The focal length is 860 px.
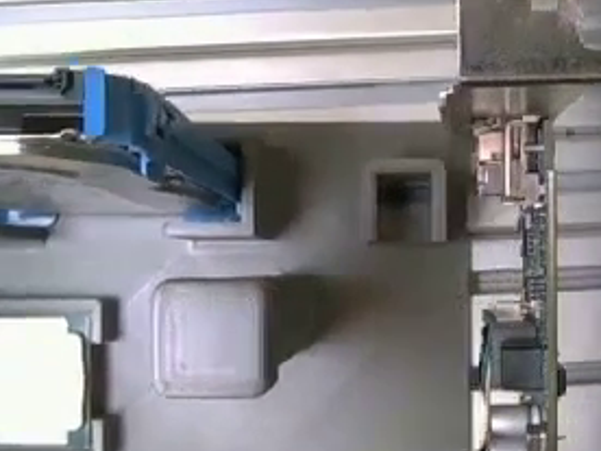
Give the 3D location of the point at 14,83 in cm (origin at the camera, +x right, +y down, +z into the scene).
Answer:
(-6.5, -3.2, 21.3)

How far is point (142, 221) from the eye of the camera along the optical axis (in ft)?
1.178

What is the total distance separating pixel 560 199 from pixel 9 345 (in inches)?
8.84

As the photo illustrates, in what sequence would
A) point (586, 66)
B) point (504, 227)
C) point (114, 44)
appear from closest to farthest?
point (586, 66) < point (504, 227) < point (114, 44)

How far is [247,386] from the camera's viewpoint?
0.210m

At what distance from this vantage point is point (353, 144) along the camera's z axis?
351 mm

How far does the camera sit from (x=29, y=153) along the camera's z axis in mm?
216

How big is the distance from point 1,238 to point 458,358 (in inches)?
7.26

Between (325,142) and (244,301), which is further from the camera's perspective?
(325,142)

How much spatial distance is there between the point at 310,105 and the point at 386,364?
0.362 feet

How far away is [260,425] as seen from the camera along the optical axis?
34.6 cm

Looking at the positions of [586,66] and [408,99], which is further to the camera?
[408,99]

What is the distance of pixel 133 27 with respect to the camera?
0.373 m

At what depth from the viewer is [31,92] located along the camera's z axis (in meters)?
0.212

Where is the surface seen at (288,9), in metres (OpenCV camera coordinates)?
(-0.004, -0.088, 0.364)

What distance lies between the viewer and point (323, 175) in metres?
0.351

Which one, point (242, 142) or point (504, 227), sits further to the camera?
point (504, 227)

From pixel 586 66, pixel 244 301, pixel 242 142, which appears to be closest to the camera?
pixel 586 66

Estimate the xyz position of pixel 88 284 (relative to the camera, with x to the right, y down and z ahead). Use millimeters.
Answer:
(-84, 24, 362)

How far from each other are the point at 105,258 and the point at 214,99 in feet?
0.257

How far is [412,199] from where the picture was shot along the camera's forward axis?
321 millimetres

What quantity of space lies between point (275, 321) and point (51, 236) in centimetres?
17.9

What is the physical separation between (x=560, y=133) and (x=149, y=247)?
17.3cm
